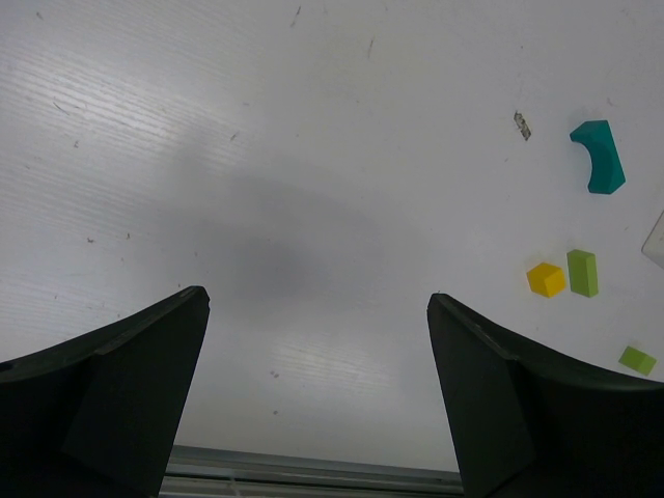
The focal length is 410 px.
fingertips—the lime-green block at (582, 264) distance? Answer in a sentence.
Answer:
The distance separating the lime-green block at (582, 264) from the fingertips is 40.8 centimeters.
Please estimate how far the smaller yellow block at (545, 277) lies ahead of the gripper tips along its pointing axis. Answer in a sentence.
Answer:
Measured along the approach axis, the fingertips are short of the smaller yellow block at (545, 277) by 17.1 centimeters.
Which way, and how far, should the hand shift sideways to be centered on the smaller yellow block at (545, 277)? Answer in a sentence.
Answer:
The sideways correction needed to align the end effector with the smaller yellow block at (545, 277) is 22.9 centimeters right.
